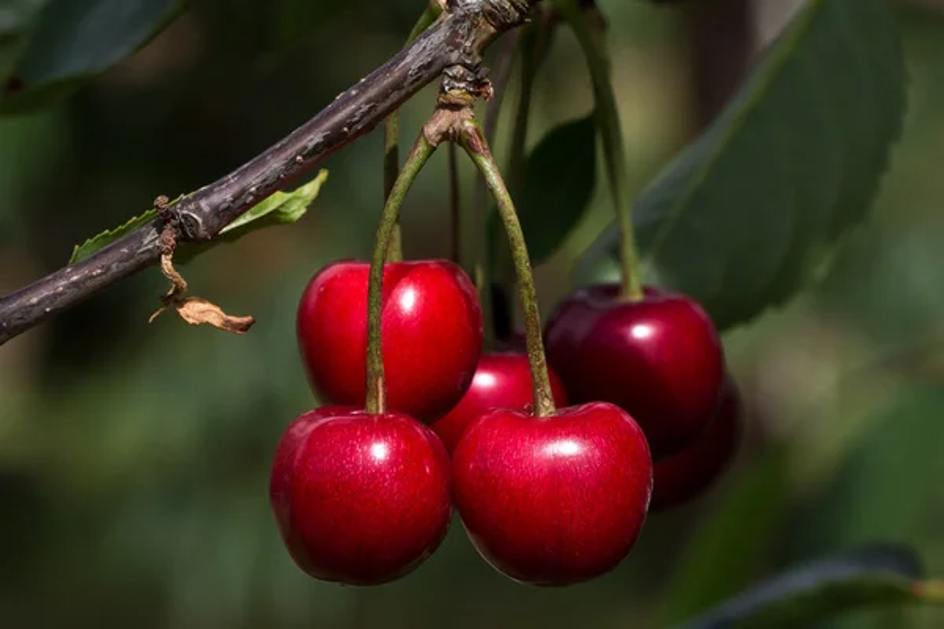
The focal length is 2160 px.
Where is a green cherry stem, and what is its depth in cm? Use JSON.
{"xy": [521, 266], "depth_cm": 24.7}
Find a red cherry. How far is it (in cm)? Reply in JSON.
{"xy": [553, 491], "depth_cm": 24.5}
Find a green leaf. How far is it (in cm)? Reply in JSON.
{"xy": [230, 233], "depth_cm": 26.0}
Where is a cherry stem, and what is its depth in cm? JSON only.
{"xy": [482, 191], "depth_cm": 29.2}
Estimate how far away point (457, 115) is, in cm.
24.5
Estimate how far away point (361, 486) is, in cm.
24.6
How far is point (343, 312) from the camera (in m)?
0.26
